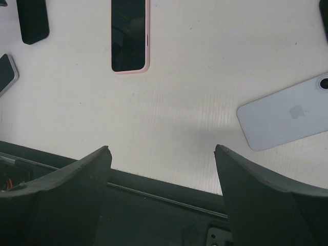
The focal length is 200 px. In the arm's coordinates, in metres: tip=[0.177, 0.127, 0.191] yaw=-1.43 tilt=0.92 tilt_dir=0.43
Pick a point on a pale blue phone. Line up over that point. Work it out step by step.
Pale blue phone: pixel (284, 118)
Where the gripper would land: (204, 135)
Error right in the image ≈ 0.113 m
Error up in the image ≈ 0.025 m
Image right, in the arm's axes = (cos(yaw), sin(yaw)) = (cos(-1.43), sin(-1.43)) = (0.140, -0.990)
Image up, in the arm's axes = (-sin(yaw), cos(yaw)) = (0.990, 0.140)
Move = error right × image right + error up × image up = 0.113 × (0.140, -0.990) + 0.025 × (0.990, 0.140) = (0.041, -0.108) m
Goal = tip + move = (0.177, 0.127) + (0.041, -0.108) = (0.218, 0.019) m
Distance to move = √(0.041² + (-0.108)²) = 0.116 m
Lined up before moving (within 0.02 m)? 0.116 ≥ 0.02, so no
